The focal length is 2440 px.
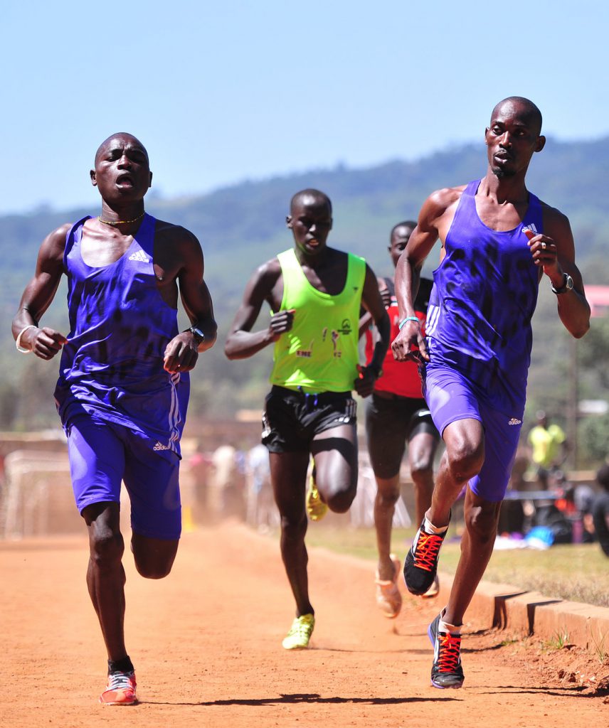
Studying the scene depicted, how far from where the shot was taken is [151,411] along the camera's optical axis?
11.2 meters

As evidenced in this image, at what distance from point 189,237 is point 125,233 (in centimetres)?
33

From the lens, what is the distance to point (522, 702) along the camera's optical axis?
10.5 meters

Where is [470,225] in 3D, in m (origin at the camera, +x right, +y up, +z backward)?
(0.76, 0.64, -11.19)

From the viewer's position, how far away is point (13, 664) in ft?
42.5

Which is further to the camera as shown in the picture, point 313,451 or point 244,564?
point 244,564

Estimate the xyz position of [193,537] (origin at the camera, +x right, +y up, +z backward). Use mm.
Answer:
(-1826, -2841, -39969)

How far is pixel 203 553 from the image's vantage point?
3347 centimetres

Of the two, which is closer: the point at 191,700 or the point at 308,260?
the point at 191,700

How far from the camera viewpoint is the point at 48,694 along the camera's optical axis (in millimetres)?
11000

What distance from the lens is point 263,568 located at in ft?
91.7

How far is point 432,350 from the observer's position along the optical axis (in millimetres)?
11453

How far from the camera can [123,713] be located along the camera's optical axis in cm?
991

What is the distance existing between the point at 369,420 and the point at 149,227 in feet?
17.7

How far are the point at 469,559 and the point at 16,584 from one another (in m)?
11.9

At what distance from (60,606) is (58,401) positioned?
8236 millimetres

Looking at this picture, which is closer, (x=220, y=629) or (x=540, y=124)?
(x=540, y=124)

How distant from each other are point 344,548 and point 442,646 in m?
18.1

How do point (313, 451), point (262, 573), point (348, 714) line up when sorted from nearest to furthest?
point (348, 714), point (313, 451), point (262, 573)

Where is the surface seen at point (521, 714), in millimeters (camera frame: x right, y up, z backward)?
(885, -1426, -9922)

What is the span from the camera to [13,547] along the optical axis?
129 ft

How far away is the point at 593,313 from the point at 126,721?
59588 mm

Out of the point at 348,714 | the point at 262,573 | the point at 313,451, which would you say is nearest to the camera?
the point at 348,714
